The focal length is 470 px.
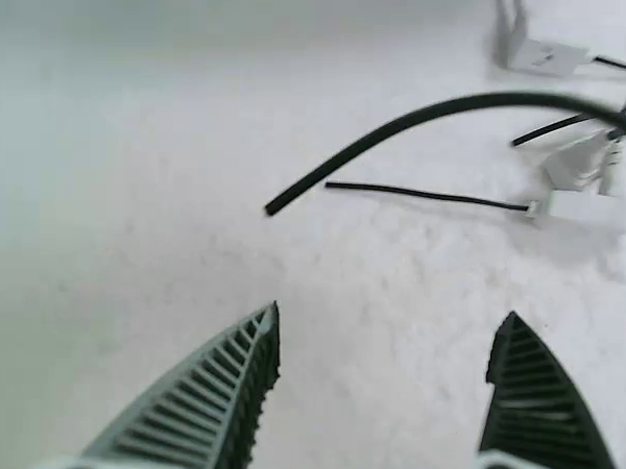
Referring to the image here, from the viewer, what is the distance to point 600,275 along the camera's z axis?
0.28m

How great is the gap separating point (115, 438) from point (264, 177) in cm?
21.5

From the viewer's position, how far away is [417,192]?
28.7 cm

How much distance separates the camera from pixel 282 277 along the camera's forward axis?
273 millimetres

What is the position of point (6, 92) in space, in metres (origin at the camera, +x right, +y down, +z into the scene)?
(-0.194, -0.090, 0.293)

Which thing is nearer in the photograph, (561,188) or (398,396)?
(398,396)

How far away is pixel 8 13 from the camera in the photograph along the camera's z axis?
306 millimetres

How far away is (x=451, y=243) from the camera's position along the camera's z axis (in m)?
0.28

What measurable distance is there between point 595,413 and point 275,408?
0.17 metres

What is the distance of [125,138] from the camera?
290 millimetres

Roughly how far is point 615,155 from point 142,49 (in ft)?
0.99

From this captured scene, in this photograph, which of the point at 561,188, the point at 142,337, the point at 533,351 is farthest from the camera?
the point at 561,188

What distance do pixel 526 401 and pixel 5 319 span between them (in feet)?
0.89

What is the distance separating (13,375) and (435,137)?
279mm

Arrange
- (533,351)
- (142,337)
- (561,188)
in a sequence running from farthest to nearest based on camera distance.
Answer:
(561,188), (142,337), (533,351)

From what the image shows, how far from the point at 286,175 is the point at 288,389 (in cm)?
12.4

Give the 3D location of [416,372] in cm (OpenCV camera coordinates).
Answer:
(5.7, 7.6, 26.5)

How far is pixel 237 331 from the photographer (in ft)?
0.38

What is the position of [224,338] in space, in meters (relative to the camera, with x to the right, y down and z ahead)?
(-0.021, 0.025, 0.113)

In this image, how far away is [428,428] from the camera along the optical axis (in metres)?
0.26

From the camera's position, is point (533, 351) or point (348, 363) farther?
point (348, 363)

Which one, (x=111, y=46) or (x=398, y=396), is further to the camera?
(x=111, y=46)

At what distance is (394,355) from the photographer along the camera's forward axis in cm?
26.6
